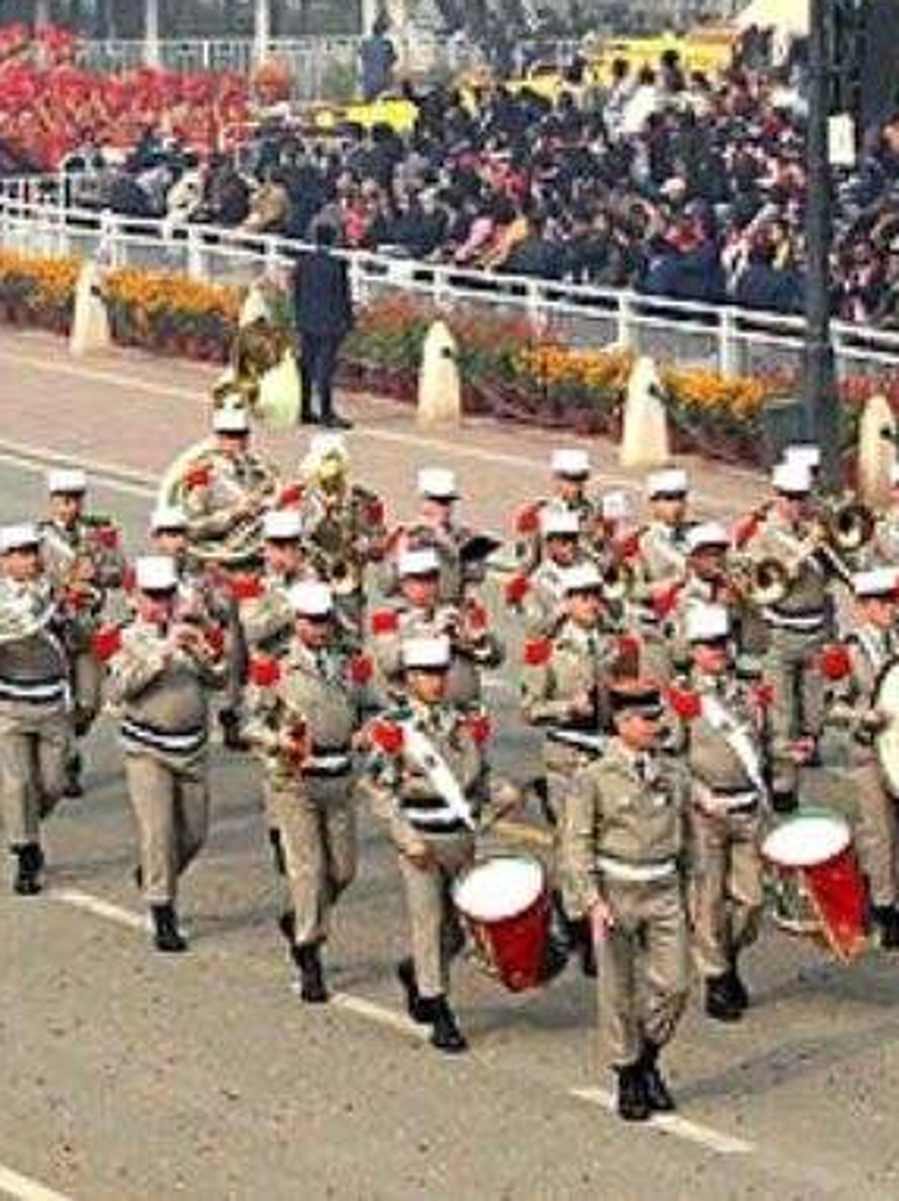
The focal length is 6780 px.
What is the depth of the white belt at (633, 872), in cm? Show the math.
Edges: (596, 870), (679, 872)
Actual span ≈ 31.6 cm
Span in pixels = √((679 − 596)² + (872 − 870)²) = 83 px
Distance from the camera = focal length × actual span / span in pixels = 6780 × 31.6 / 83 = 2581.3 cm
